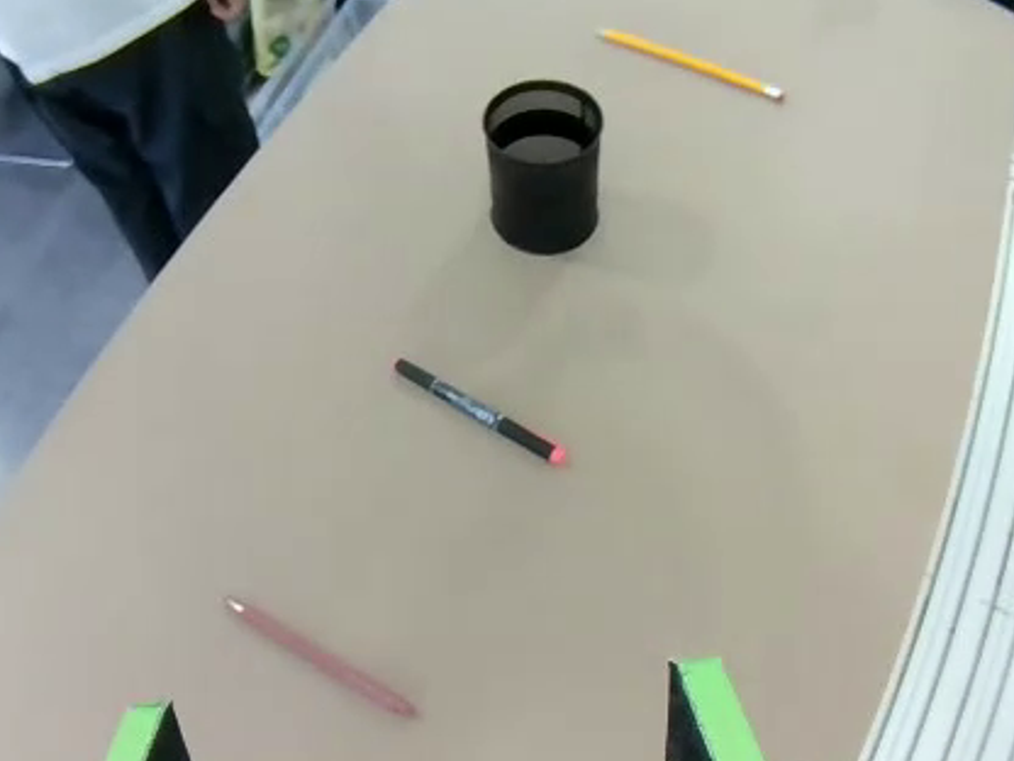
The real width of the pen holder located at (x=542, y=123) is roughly 7.3 centimeters.
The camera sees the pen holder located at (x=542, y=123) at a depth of 61.1 centimeters.
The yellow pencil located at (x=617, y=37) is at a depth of 72.9 centimeters.
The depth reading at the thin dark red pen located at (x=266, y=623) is 55.2 centimeters.
